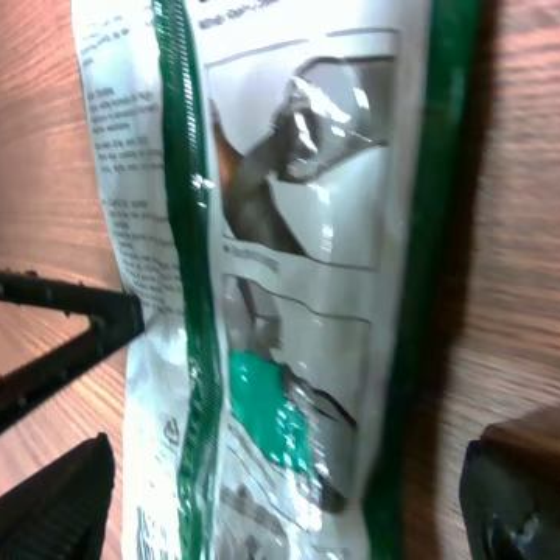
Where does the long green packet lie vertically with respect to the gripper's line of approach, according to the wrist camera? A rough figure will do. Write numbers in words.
up: six centimetres
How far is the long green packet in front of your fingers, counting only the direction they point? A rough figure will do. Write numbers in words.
three centimetres
